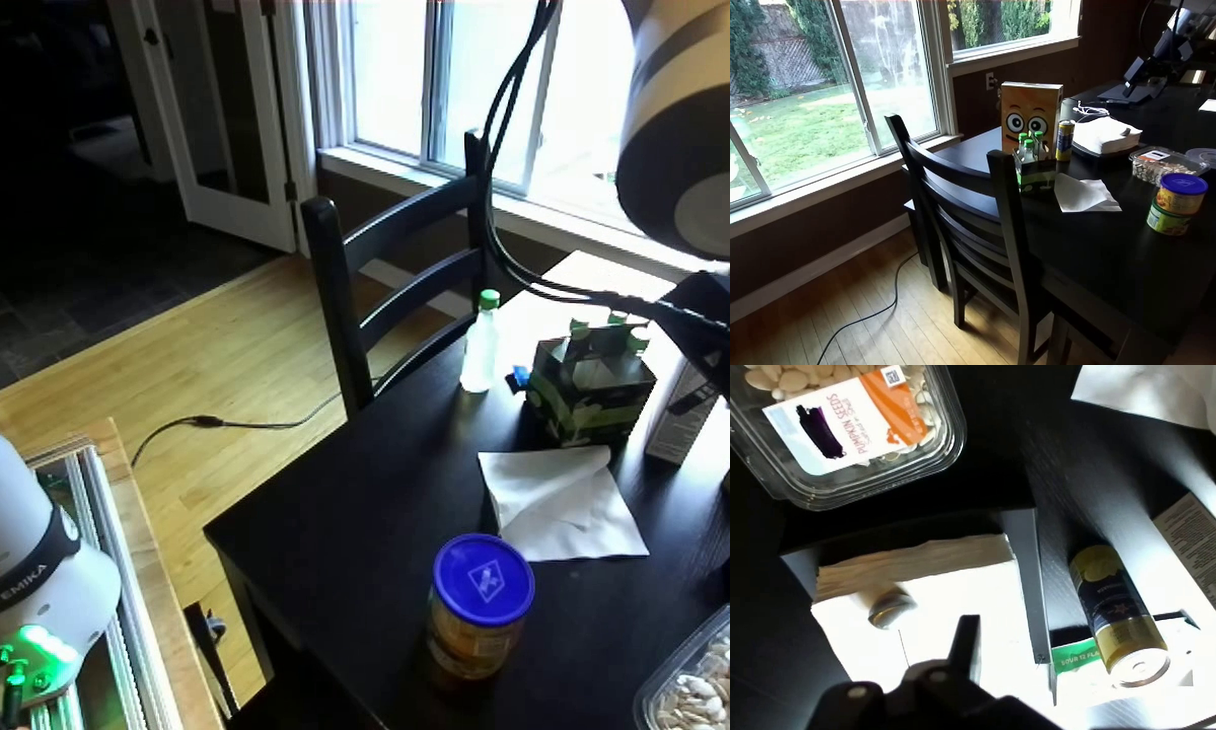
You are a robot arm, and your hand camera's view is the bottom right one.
From the camera's viewpoint, the farther of the seed tub located at (887, 481) and the can located at (1116, 597) is the can.
For the can located at (1116, 597), the width is 5.2 centimetres.
Measured end to end, the can located at (1116, 597) is approximately 14.6 centimetres.
From the viewpoint of this photo, the serviettes located at (979, 597) is 37.1 centimetres away.
As the crow flies, the seed tub located at (887, 481) to the serviettes located at (979, 597) is 11.6 centimetres.
